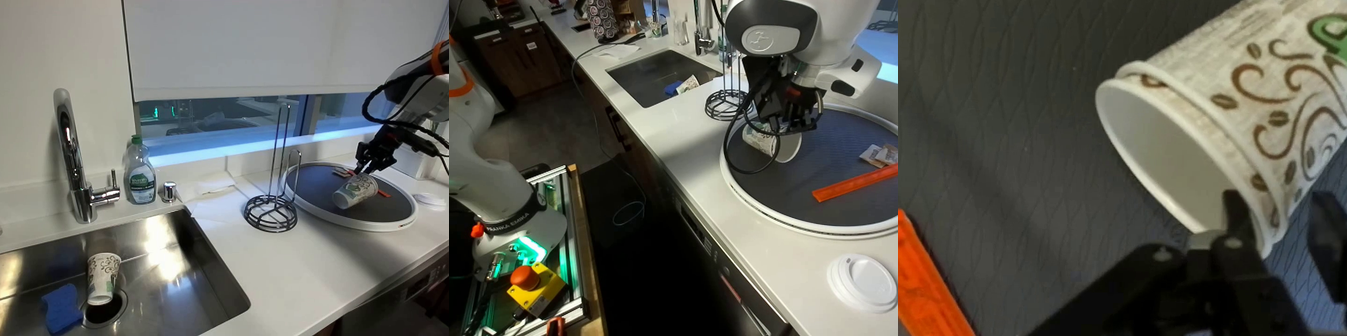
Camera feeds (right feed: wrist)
Give me the range from the camera to the spot at pixel column 1304, row 106.
(1) 10.4 cm
(2) 21.6 cm
(3) 15.0 cm

(3) 15.0 cm

how far is it the spot at pixel column 1120, row 34 to the paper cup seen at column 1292, row 81
(1) 5.3 cm
(2) 3.0 cm
(3) 9.5 cm
(4) 17.1 cm

(3) 9.5 cm

I'm trying to figure out if the paper cup seen at column 1292, row 81 or the spot at pixel column 1209, row 305 is closer to the camera. Which?
(1) the paper cup seen at column 1292, row 81
(2) the spot at pixel column 1209, row 305

(2) the spot at pixel column 1209, row 305

What depth does the camera see the spot at pixel column 963, row 216 at?
(1) 14.9 cm
(2) 9.5 cm
(3) 23.5 cm
(4) 6.1 cm

(3) 23.5 cm

Which has more distance from the camera: the spot at pixel column 1120, row 34 or the spot at pixel column 1226, row 264?
(1) the spot at pixel column 1226, row 264
(2) the spot at pixel column 1120, row 34

(2) the spot at pixel column 1120, row 34

Need depth of the spot at pixel column 996, row 114 from the camera.
(1) 11.1 cm
(2) 22.2 cm
(3) 88.4 cm
(4) 44.2 cm

(2) 22.2 cm

